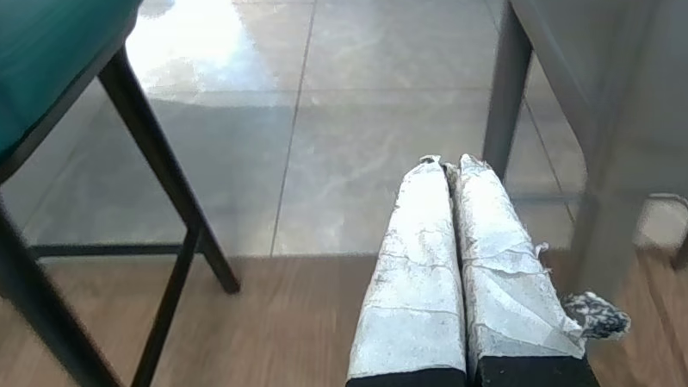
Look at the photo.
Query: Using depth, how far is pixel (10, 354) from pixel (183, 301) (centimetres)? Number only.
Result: 28.0
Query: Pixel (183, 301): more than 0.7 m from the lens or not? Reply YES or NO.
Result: YES
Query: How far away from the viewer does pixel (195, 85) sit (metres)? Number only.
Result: 1.584
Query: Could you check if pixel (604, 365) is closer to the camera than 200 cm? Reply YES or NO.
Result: YES
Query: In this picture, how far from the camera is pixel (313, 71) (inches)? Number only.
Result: 63.6
